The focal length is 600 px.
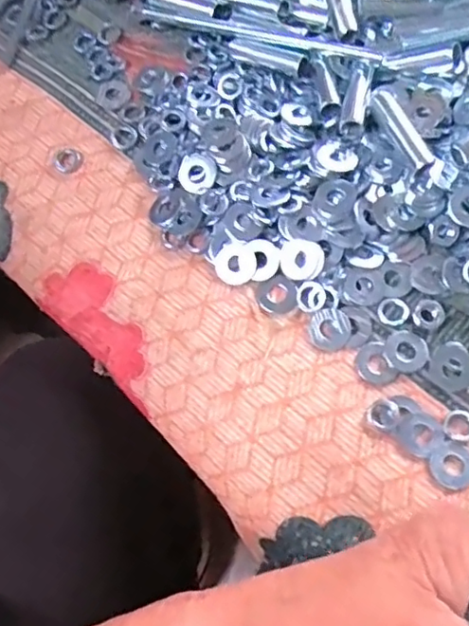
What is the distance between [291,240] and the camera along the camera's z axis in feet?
0.922

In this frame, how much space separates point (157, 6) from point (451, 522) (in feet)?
1.021

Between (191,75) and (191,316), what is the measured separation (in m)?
0.139

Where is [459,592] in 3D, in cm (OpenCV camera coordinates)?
(6.6, 8.2, 17.6)

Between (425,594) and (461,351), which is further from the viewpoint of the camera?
(461,351)

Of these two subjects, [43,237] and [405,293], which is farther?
[43,237]

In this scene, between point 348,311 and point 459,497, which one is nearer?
point 459,497

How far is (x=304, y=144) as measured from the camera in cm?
29.8

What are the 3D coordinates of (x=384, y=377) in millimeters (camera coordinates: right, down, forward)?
(65, 28, 261)

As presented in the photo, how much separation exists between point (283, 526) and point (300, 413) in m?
0.047

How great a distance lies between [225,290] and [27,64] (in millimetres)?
193

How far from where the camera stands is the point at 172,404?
27.0cm

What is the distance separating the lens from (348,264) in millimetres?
277

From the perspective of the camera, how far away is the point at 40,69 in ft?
1.151

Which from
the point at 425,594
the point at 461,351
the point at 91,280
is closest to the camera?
the point at 425,594

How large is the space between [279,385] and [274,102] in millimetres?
148

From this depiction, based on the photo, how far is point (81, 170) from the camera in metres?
0.314

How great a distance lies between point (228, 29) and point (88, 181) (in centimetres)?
11.5

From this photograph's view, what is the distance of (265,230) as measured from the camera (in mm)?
284

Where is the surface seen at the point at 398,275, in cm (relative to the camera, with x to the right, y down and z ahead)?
(7.5, -1.7, 27.6)

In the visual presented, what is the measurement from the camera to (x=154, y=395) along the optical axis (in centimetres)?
27.5

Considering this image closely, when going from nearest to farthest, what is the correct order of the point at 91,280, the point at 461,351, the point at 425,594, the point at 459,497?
the point at 425,594 < the point at 459,497 < the point at 461,351 < the point at 91,280

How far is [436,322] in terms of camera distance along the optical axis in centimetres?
26.6
